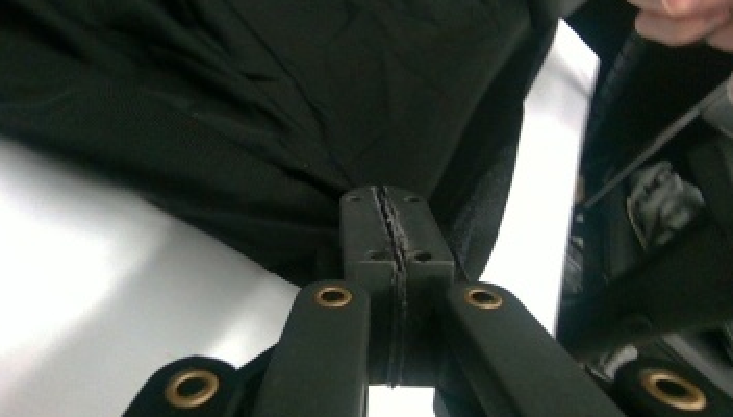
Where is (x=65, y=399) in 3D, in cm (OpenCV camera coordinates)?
(-7.1, 4.5, 10.3)

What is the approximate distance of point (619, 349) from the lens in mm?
410

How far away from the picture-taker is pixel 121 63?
146 millimetres

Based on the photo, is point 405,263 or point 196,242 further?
point 196,242

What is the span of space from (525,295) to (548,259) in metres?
0.033

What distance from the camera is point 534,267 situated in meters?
0.229

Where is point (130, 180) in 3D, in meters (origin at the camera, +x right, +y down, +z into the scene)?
(-0.064, -0.008, 0.119)

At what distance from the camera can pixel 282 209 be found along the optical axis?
0.151 m

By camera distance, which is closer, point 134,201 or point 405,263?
point 405,263

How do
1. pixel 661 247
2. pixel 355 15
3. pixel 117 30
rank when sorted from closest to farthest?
pixel 117 30 → pixel 355 15 → pixel 661 247

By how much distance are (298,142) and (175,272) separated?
0.070m

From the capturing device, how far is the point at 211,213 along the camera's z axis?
5.16 inches

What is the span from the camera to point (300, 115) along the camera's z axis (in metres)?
0.183

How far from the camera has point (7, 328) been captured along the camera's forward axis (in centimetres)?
10.2

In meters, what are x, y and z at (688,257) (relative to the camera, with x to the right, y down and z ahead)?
(0.236, 0.036, 0.347)

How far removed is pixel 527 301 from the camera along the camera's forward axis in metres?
0.216

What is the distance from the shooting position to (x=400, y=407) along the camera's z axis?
0.506ft

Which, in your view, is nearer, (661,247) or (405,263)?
(405,263)

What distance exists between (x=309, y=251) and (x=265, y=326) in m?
0.027

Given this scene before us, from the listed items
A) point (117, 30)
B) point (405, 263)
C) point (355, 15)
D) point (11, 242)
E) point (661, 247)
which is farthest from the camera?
point (661, 247)

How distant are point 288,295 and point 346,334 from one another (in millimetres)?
80

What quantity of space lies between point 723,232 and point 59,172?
339mm

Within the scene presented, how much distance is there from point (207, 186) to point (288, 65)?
8.1 centimetres
